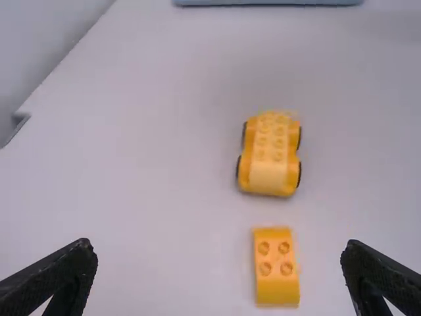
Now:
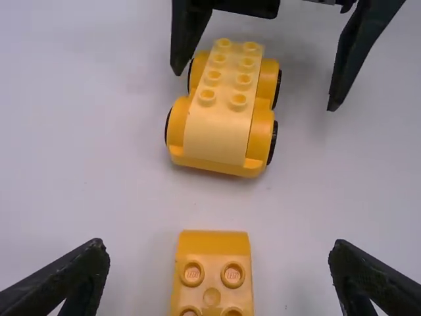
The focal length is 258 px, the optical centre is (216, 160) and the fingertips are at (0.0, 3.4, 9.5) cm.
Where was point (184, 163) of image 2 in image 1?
[249, 190]
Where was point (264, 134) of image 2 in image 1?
[294, 171]
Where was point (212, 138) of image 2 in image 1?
[265, 177]
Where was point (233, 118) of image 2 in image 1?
[276, 166]
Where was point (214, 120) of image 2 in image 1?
[266, 167]
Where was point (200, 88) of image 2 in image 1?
[255, 149]
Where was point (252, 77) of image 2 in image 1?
[284, 139]
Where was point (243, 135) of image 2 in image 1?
[283, 174]
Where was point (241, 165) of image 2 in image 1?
[282, 190]
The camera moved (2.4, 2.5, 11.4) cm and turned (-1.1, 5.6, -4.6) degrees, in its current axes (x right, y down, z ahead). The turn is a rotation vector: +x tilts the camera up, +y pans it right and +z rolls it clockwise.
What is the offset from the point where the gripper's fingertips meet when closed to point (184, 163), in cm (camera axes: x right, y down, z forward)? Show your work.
In image 1: (249, 190)
Lens distortion: small
Corrected for the turn = (249, 190) rotated by (1.1, -5.6, 4.6) degrees = (221, 186)
Disparity in x = 221 - 184 = 37 px
Pixels from centre = 221 - 216 = 5 px
Depth = (focal length · move right - pixels from centre · move ahead) / disparity = (258 · 2.4 - 5 · 11.4) / 37 = (619.2 - 57) / 37 = 562.2 / 37 = 15.2 cm
Right of the camera = (x - centre x) · depth / focal length = (184 - 216) · 15.2 / 258 = -1.9 cm
Down from the camera = (y - centre y) · depth / focal length = (163 - 160) · 15.2 / 258 = 0.2 cm
From the fingertips = (right, down, depth) - fingertips = (-1.9, 0.2, 15.2) - (0.0, 3.4, 9.5) = (-1.9, -3.2, 5.7) cm
Is that point where the fingertips would close? no
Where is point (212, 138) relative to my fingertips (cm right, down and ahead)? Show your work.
In image 1: (265, 177)
Lens distortion: small
Corrected for the turn = (265, 177) rotated by (1.1, -5.6, 4.6) degrees = (238, 175)
Disparity in y = 175 - 138 = 37 px
Pixels from centre = 175 - 160 = 15 px
Depth = (focal length · move down - pixels from centre · move ahead) / disparity = (258 · 2.5 - 15 · 11.4) / 37 = (645 - 171) / 37 = 474 / 37 = 12.8 cm
Right of the camera = (x - centre x) · depth / focal length = (212 - 216) · 12.8 / 258 = -0.2 cm
Down from the camera = (y - centre y) · depth / focal length = (138 - 160) · 12.8 / 258 = -1.1 cm
From the fingertips = (right, down, depth) - fingertips = (-0.2, -1.1, 12.8) - (0.0, 3.4, 9.5) = (-0.2, -4.5, 3.3) cm
Is that point where the fingertips would close? no
